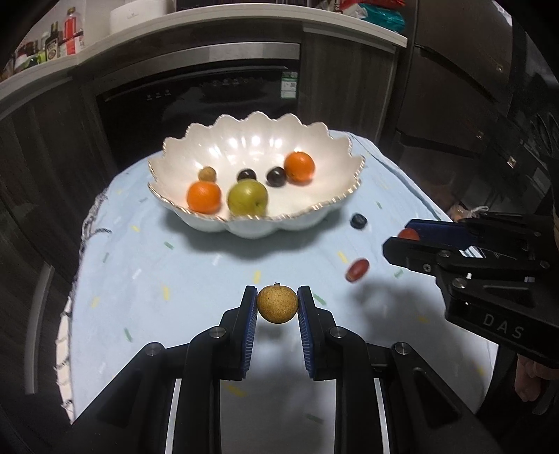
Measured from the camera, the spot at pixel (134, 313) is seventeen centimetres away.
The camera's distance to the spot at pixel (146, 281) comes out to twenty centimetres.
The camera is separated from the spot at pixel (108, 311) by seventeen centimetres.
